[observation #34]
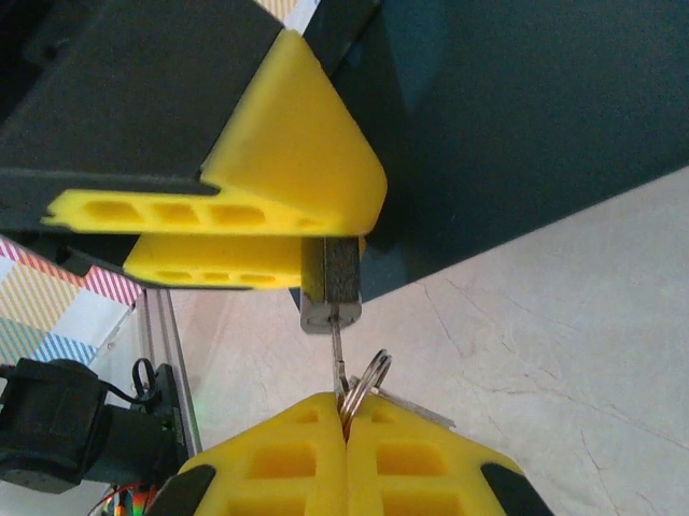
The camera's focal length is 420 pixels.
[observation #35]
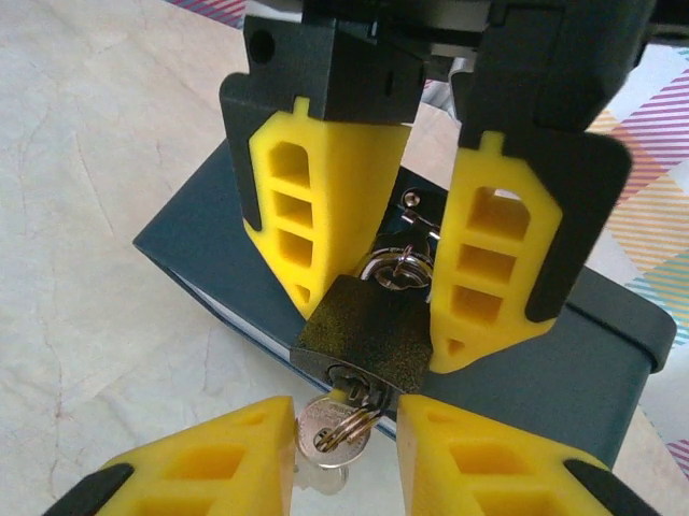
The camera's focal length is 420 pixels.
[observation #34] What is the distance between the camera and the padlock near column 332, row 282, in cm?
9.0

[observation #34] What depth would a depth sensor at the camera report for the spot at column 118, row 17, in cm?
7.2

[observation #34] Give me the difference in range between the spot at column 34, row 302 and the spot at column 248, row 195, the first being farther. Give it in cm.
52.3

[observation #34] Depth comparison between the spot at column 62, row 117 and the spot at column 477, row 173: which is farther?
spot at column 477, row 173

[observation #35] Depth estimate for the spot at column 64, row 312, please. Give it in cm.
21.6

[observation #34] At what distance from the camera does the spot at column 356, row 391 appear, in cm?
8.6

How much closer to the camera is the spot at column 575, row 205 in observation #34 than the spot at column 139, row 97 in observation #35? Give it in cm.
26.1

